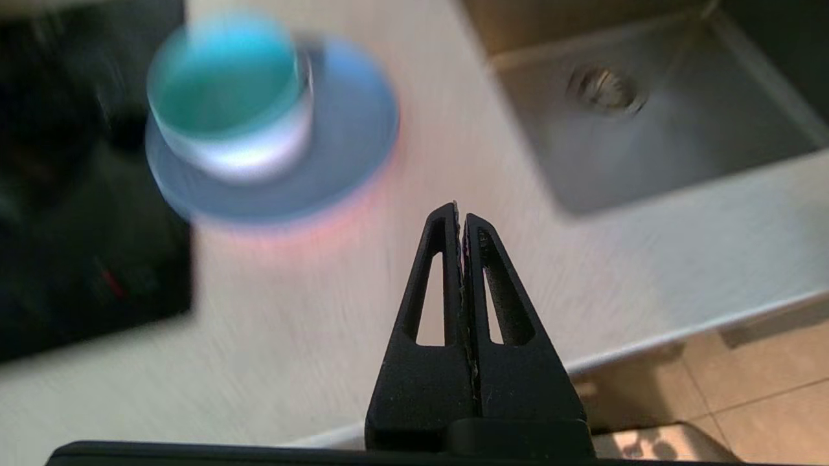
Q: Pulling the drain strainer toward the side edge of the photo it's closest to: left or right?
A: right
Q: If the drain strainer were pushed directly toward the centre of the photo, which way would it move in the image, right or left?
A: left
